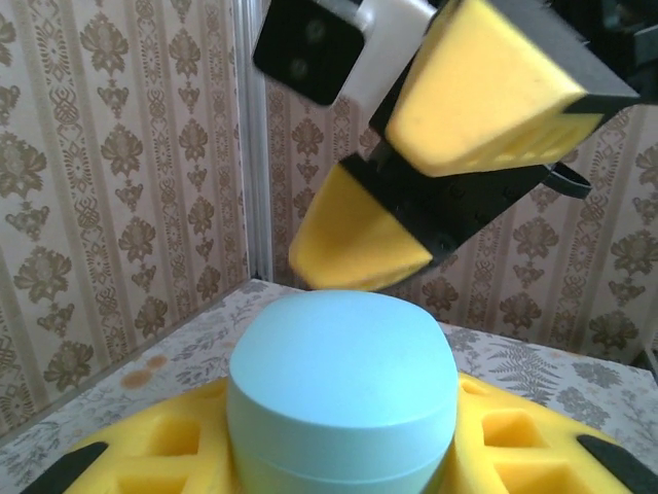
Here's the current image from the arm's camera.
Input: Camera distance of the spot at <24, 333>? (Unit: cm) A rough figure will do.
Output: The camera is 49 centimetres from the spot at <24, 333>.
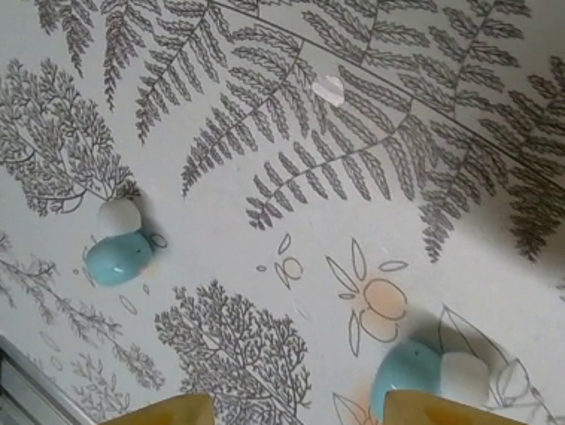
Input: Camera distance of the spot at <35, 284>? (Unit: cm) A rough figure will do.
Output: The camera is 22 centimetres from the spot at <35, 284>.
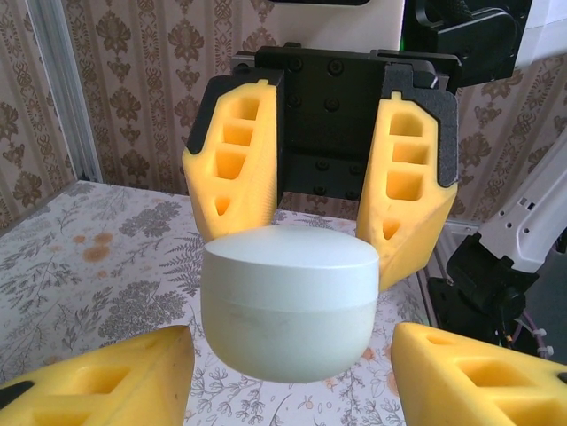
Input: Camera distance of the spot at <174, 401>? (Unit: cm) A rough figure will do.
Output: The camera is 8 centimetres from the spot at <174, 401>.
